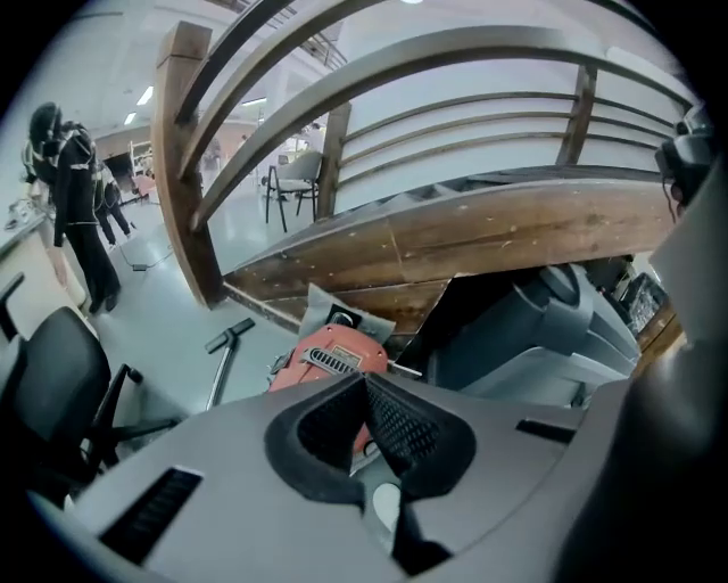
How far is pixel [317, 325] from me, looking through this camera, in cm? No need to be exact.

The depth is 51 centimeters.

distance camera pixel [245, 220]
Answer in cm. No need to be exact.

It's 180 centimeters away.

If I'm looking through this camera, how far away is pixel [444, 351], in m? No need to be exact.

The depth is 0.66 meters.

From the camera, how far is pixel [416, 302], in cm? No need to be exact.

Estimated at 49 centimeters.

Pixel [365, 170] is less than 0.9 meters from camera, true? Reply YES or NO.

NO

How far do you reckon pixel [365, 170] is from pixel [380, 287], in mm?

Roughly 1514 millimeters.

